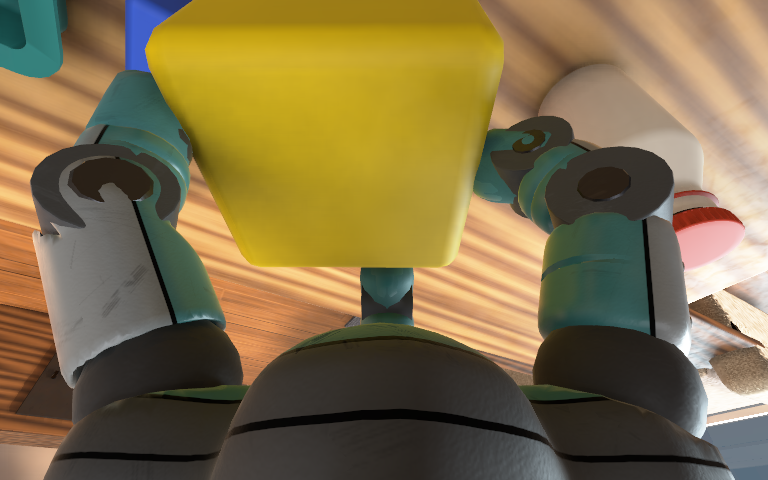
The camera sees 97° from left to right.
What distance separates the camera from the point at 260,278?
612mm

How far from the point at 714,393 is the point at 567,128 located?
105.68 inches

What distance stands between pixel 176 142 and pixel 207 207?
0.45 metres

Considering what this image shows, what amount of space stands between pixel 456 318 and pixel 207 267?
0.49 m

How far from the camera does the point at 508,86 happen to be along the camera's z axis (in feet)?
1.16

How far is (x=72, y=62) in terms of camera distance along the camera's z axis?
0.34 m

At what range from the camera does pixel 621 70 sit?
32.8 cm

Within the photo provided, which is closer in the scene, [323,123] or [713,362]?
[323,123]

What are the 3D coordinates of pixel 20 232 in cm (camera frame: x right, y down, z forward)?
(-178.3, -3.7, 167.5)

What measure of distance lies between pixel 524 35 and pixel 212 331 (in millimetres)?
367

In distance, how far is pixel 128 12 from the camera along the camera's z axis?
25.4 cm

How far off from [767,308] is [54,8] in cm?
339.0

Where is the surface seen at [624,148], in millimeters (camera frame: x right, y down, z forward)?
(52, -20, 74)

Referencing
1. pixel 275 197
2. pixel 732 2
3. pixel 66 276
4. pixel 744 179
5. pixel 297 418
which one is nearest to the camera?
pixel 297 418

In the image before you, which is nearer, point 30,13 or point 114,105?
point 114,105

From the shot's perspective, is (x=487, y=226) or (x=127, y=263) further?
(x=487, y=226)

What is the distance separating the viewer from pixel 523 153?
9.0cm

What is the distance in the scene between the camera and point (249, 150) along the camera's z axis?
0.302 feet

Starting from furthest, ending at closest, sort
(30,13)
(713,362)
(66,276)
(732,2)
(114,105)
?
(713,362), (732,2), (30,13), (114,105), (66,276)

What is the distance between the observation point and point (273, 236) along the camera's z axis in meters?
0.12

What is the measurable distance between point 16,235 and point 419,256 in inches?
94.93

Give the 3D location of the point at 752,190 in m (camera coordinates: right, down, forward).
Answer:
(0.493, -0.066, 0.456)

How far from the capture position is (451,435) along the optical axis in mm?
28
